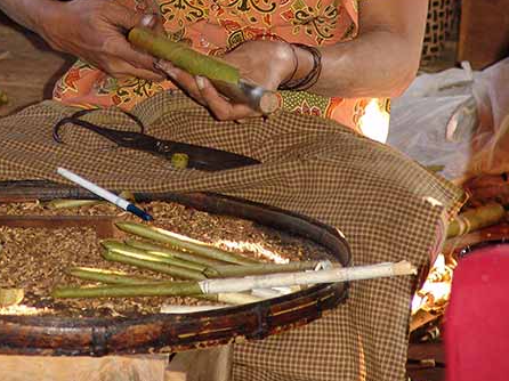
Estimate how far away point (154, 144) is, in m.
4.151
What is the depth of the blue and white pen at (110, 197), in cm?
367.0
